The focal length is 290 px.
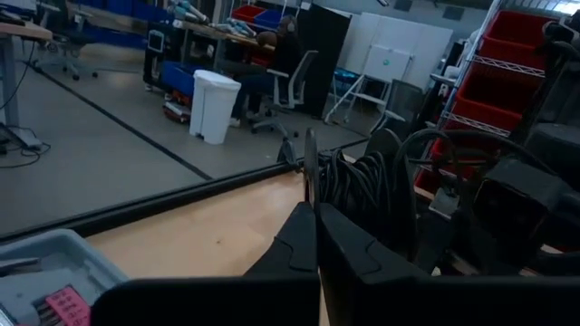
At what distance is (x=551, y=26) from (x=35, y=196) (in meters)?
2.060

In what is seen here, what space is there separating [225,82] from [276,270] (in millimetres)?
2815

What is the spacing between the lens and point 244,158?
2790 mm

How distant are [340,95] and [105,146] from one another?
404.8cm

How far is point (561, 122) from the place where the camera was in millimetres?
324

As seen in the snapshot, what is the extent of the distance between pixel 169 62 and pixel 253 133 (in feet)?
4.003

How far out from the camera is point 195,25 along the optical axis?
10.775 ft

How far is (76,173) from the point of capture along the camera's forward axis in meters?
1.823

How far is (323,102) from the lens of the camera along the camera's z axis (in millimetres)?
4877

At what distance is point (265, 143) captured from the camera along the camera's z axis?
3354mm

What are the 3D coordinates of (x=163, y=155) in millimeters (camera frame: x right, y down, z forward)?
(-1047, -82, 2387)

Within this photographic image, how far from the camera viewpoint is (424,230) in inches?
9.24

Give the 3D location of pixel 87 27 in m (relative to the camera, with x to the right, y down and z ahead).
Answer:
(-2.938, -1.981, 4.169)

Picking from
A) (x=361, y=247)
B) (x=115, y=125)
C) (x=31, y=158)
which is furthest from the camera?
(x=115, y=125)

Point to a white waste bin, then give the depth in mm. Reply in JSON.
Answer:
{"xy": [215, 107], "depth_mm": 2775}

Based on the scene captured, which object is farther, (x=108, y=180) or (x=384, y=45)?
(x=384, y=45)

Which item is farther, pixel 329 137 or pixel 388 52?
pixel 388 52

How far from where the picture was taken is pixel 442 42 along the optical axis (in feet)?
13.364
